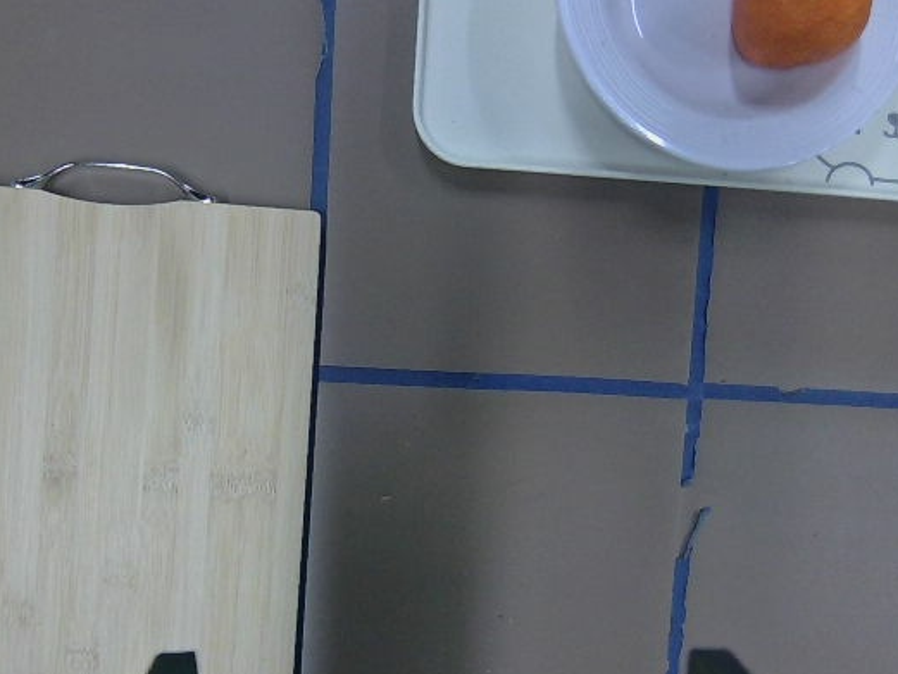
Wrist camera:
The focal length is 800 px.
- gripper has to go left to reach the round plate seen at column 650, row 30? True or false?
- False
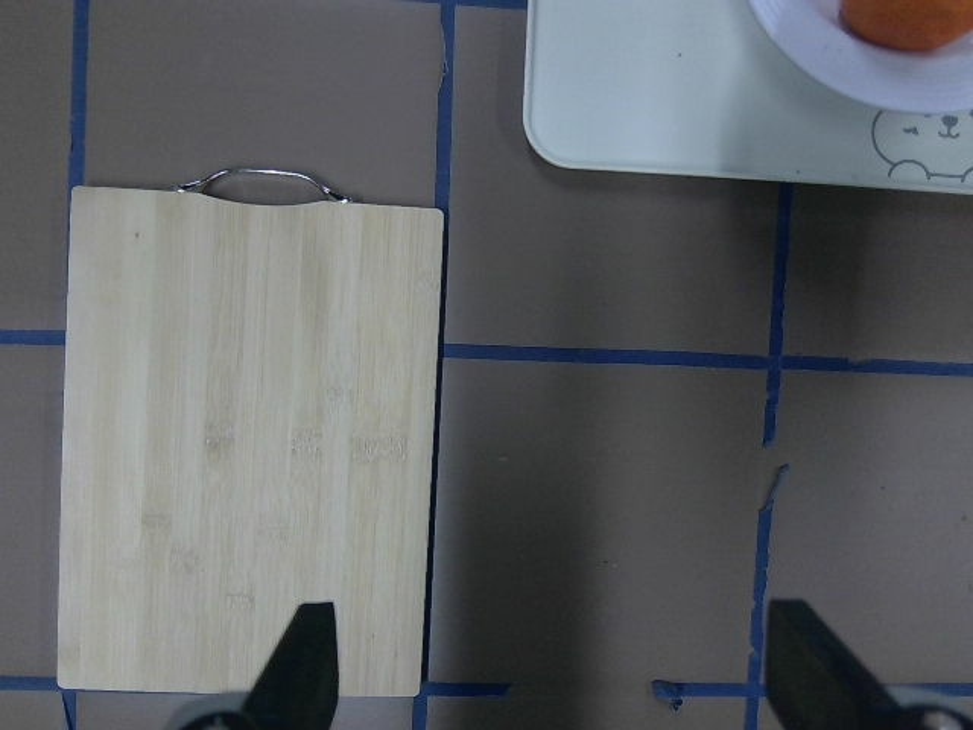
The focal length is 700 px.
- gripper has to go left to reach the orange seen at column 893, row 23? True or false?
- False
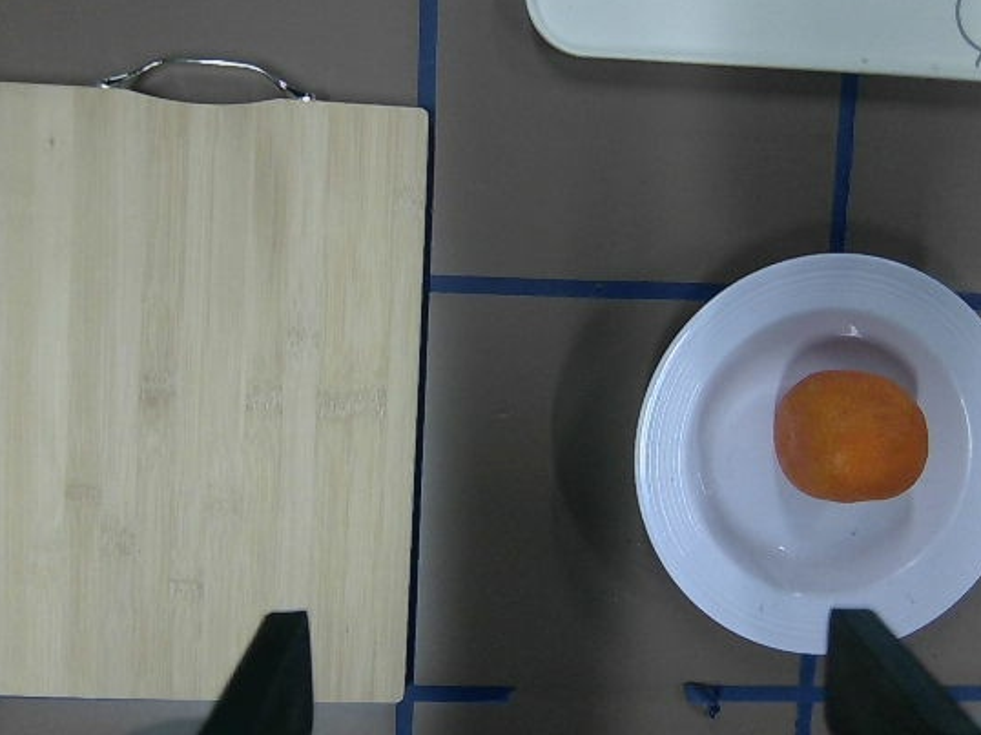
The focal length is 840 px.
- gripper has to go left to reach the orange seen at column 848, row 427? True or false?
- False
